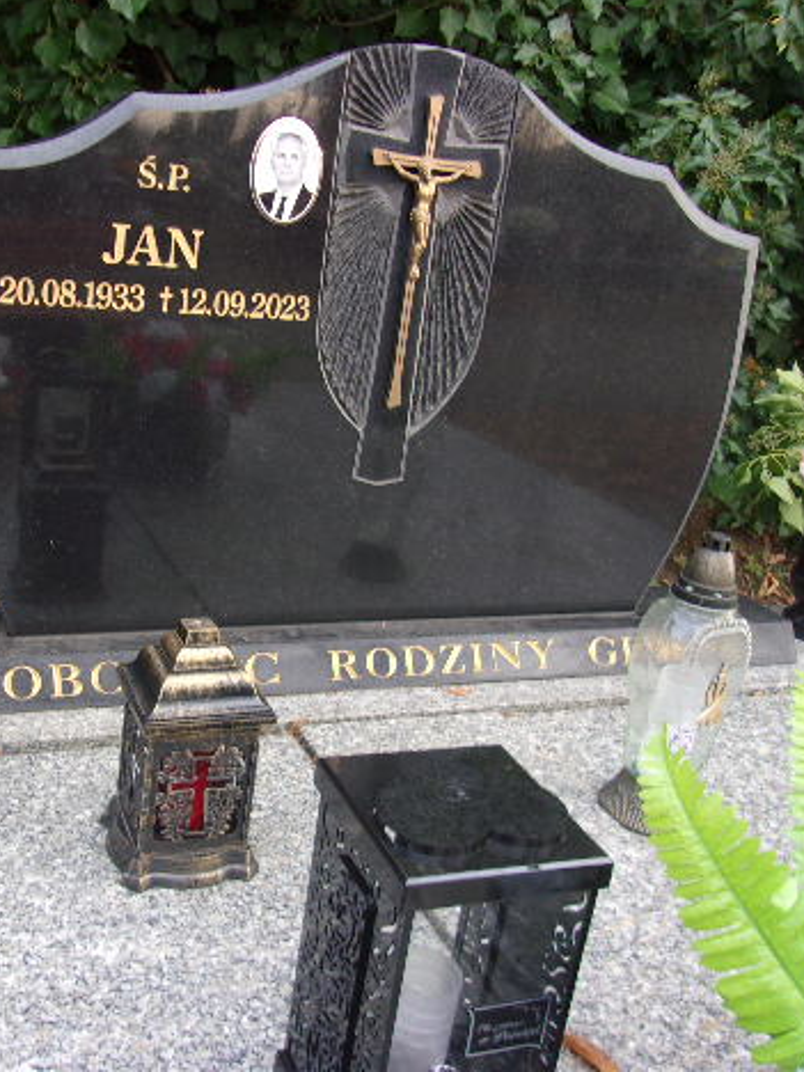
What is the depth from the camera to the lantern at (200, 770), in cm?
112.7
